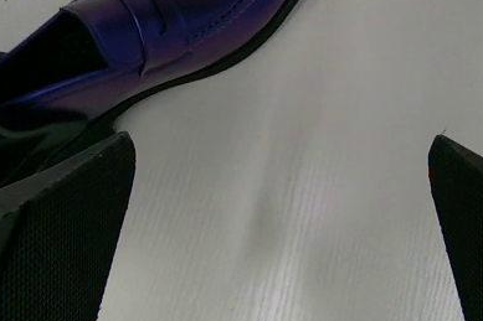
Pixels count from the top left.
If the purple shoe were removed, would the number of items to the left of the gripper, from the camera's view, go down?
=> yes
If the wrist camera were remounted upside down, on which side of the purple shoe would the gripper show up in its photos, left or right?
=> left
